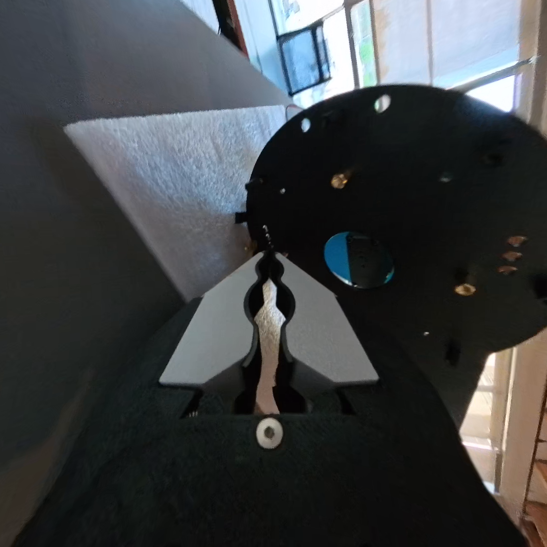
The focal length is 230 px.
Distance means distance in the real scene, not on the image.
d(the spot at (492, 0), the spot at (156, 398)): 4.063 metres
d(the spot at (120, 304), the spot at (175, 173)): 0.067 metres
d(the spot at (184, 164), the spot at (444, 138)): 0.112 metres
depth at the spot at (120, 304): 0.083 metres
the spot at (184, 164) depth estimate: 0.119 metres
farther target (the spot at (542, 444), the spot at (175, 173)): the spot at (542, 444)
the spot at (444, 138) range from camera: 0.078 metres
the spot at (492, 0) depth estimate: 2.228 metres
